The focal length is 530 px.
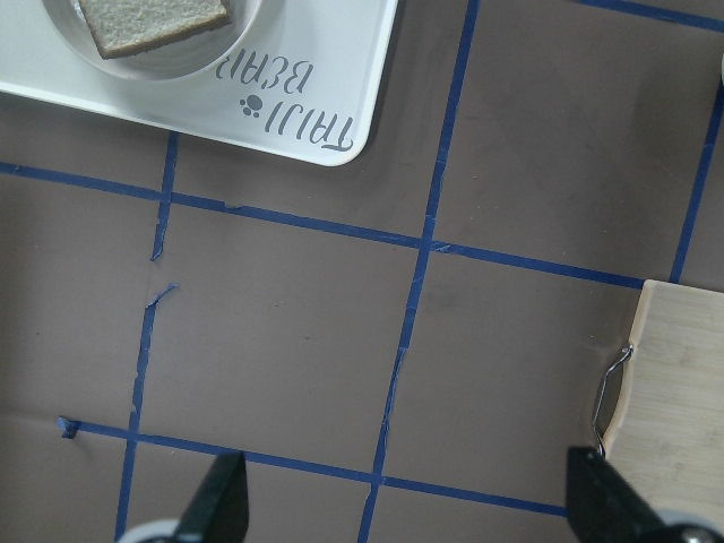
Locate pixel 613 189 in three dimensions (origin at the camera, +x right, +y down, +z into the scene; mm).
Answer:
(230, -76, 484)

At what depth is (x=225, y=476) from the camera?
13.0 centimetres

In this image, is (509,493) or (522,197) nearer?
(522,197)

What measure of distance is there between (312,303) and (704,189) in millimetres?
378

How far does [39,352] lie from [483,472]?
17.67 inches

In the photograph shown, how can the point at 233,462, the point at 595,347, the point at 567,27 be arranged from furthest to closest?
the point at 595,347, the point at 567,27, the point at 233,462

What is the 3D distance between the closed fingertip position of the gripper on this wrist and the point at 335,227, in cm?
34.8

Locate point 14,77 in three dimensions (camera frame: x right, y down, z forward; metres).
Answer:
(-0.318, -0.176, 0.474)

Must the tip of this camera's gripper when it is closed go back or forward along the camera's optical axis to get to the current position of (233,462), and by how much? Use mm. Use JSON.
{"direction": "back", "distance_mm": 22}

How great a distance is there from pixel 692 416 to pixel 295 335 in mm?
381

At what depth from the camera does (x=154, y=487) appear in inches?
20.76

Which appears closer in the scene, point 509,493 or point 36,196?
point 36,196

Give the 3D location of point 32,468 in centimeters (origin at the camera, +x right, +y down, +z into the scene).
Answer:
(-33.4, 19.9, 52.6)

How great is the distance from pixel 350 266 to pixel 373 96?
0.508 ft

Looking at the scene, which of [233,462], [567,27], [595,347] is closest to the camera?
[233,462]

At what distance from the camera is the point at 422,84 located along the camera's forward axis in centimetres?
47.3

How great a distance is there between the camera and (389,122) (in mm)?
478

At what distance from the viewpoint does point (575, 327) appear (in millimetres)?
501

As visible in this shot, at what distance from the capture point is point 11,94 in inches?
18.82

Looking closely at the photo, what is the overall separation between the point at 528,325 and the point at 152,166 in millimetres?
382

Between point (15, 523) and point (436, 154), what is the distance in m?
0.563

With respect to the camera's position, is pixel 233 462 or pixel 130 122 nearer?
pixel 233 462

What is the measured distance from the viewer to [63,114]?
48.0 cm

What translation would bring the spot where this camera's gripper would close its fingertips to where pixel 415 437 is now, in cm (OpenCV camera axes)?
(3.9, 10.6, 35.8)

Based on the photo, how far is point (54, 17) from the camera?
0.454m

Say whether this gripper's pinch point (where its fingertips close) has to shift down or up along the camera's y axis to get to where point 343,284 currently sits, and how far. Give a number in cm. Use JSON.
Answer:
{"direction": "up", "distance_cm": 4.5}

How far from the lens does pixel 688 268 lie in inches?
19.39
